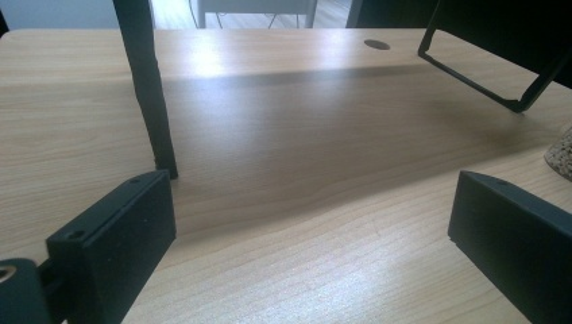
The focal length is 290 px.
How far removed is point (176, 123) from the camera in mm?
281

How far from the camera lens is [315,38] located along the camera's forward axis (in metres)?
0.54

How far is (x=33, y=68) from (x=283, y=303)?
0.38 metres

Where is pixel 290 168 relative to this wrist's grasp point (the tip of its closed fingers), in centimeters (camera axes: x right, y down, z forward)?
(-0.6, -0.3, 14.1)

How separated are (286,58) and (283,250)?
330 millimetres

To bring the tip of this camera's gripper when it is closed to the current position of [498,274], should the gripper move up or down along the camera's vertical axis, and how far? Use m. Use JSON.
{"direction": "down", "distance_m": 0.022}

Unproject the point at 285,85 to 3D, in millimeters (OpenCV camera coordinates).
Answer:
(-1, -98, 373)

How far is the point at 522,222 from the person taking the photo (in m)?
0.07

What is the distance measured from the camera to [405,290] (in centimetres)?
17.9

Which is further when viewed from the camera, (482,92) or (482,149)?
(482,92)

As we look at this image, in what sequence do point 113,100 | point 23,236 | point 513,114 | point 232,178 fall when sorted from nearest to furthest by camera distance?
point 23,236
point 232,178
point 113,100
point 513,114

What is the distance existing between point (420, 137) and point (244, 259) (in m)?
0.24

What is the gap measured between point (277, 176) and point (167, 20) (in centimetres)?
234.7

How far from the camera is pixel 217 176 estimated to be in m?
0.23

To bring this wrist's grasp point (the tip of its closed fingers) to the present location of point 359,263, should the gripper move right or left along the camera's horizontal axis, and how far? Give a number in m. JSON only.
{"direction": "right", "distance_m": 0.038}

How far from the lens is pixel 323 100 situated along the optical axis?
356 millimetres

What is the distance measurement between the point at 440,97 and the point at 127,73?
1.331 ft

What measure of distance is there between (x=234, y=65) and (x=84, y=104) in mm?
186

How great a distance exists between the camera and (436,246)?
209 millimetres

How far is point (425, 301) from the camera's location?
0.18 metres

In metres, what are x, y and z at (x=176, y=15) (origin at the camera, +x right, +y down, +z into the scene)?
(-0.853, -1.143, 2.260)

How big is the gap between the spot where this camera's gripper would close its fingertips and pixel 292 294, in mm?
88

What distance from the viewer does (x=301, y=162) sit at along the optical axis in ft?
0.86

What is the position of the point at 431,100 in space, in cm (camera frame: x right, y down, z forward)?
(19.5, -8.4, 39.3)

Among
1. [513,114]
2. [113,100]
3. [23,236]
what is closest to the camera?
[23,236]

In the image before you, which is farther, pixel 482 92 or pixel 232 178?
pixel 482 92

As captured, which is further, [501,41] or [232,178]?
[501,41]
